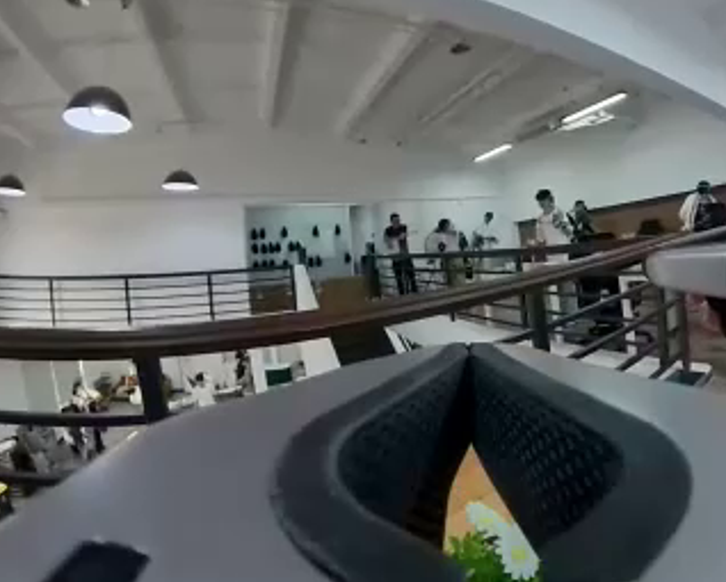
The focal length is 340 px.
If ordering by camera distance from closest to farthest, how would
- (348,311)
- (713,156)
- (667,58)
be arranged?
1. (348,311)
2. (667,58)
3. (713,156)

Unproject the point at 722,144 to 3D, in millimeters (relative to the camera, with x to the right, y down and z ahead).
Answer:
(5026, -1729, 2848)

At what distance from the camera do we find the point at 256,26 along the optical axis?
3.25 m

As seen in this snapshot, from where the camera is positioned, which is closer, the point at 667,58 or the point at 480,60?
the point at 667,58

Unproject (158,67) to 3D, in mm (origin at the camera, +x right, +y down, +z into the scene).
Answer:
(-2784, -2532, 3705)

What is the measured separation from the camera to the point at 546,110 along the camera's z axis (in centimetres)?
459.0

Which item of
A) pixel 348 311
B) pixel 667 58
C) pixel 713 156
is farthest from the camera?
pixel 713 156

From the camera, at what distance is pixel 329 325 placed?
1.01 meters

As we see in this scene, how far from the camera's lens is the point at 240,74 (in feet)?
14.03

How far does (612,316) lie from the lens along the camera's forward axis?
235.8 centimetres

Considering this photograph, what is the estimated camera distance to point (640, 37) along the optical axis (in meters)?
1.37

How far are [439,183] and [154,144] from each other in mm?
5109

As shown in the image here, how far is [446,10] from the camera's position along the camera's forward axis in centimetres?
109.2

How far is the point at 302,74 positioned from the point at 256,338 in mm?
4647

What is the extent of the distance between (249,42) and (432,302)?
4189mm

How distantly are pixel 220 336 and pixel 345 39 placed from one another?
4.03 metres

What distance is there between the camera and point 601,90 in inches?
151.70

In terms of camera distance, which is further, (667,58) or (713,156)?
(713,156)

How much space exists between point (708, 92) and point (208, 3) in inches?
202.28

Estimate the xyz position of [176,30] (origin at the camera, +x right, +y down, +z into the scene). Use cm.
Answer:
(-235.5, -269.3, 319.6)

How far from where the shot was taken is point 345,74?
172.18 inches

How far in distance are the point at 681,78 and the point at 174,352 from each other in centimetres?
337.2
